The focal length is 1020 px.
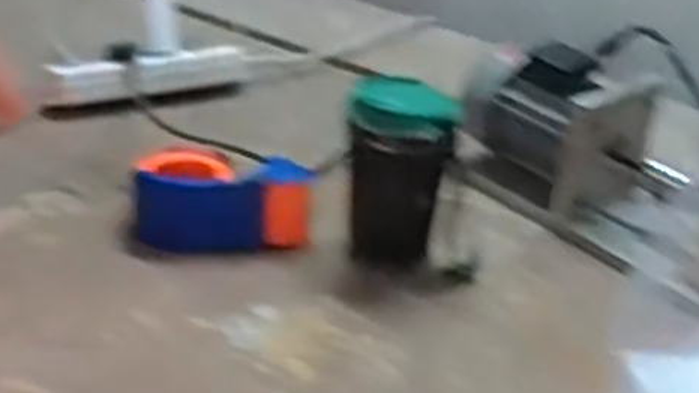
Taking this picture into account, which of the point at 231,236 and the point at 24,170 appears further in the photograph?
the point at 24,170

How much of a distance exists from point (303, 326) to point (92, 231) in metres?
0.195

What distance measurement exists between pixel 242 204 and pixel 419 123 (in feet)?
0.495

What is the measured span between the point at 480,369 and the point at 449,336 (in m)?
0.043

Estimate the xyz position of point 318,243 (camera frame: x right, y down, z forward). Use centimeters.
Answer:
(-2.4, 3.7, 80.4)

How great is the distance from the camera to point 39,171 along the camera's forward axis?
966mm

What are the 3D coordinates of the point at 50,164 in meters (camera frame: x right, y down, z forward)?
(-0.277, -0.030, 0.970)

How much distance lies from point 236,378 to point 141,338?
0.074 metres

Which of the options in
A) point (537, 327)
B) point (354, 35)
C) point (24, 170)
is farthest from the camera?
point (354, 35)

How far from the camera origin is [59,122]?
3.193 ft

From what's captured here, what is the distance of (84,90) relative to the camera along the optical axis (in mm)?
963

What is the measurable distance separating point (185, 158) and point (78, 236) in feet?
0.339

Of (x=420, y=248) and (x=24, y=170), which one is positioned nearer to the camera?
(x=420, y=248)

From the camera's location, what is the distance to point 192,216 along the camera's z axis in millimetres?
782

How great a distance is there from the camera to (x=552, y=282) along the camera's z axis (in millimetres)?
785

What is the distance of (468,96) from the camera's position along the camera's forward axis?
2.978 feet

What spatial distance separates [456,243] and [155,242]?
9.16 inches

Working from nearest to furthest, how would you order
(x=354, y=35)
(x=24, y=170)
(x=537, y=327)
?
(x=537, y=327)
(x=24, y=170)
(x=354, y=35)

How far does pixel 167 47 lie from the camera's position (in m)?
1.024

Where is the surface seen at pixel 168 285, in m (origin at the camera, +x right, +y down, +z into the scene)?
(-0.132, 0.066, 0.759)

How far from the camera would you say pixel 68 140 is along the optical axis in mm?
979

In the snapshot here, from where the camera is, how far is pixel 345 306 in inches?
29.70

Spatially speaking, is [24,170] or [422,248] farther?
[24,170]
